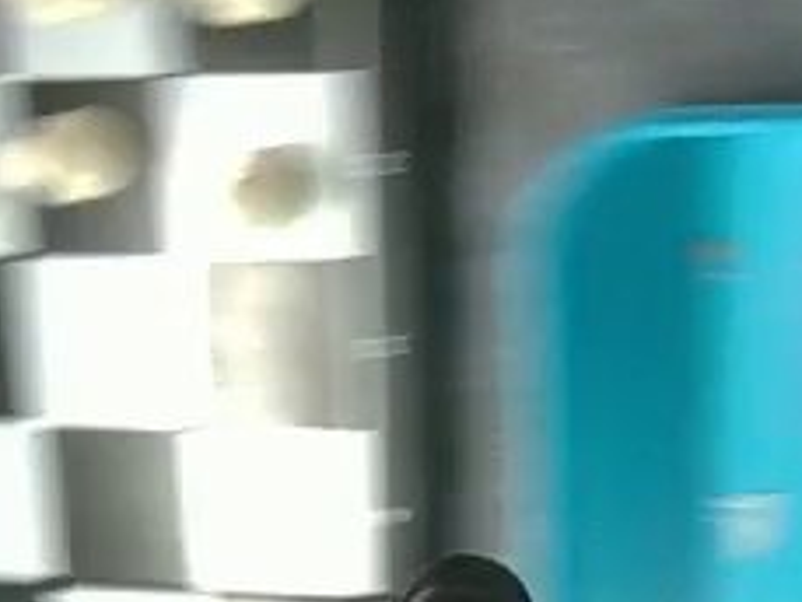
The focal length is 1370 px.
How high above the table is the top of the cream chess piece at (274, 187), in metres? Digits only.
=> 0.021
